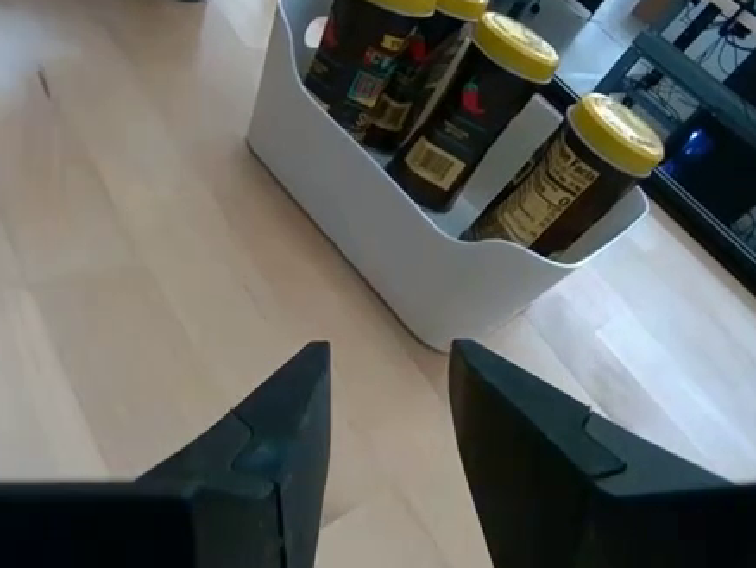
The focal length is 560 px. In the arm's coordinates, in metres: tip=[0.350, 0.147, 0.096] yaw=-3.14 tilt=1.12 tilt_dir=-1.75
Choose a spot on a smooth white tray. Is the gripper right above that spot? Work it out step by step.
Smooth white tray: at (456, 285)
Going straight down, the gripper lands at: (256, 539)
Gap right in the image: about 0.069 m
Gap up in the image: about 0.102 m
Image right, in the arm's axes = (cos(yaw), sin(yaw)) = (cos(-3.14), sin(-3.14)) = (-1.000, -0.002)
Image up, in the arm's axes = (-sin(yaw), cos(yaw)) = (0.002, -1.000)
Move = gap right * image right + gap up * image up = 0.069 * (-1.000, -0.002) + 0.102 * (0.002, -1.000) = (-0.069, -0.102) m
New position = tip + move = (0.350, 0.147) + (-0.069, -0.102) = (0.281, 0.045) m
Distance to move = sqrt((-0.069)^2 + (-0.102)^2) = 0.123 m
Lined up (within 0.02 m)? 0.123 >= 0.02, so no
